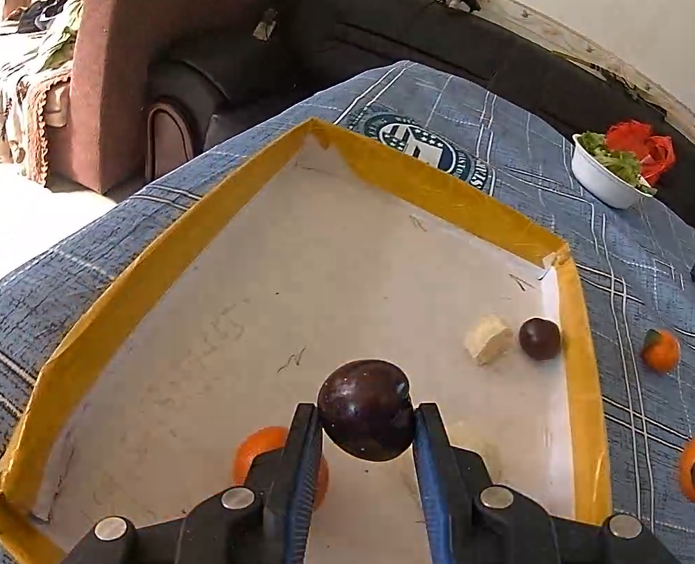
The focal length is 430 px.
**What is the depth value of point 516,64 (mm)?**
1317 millimetres.

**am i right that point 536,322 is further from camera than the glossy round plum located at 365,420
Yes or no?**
Yes.

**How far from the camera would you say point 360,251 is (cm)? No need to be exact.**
28 centimetres.

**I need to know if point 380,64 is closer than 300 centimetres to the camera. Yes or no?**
Yes.

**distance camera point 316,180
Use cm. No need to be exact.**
31 centimetres.

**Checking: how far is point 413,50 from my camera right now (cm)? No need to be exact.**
137 centimetres.

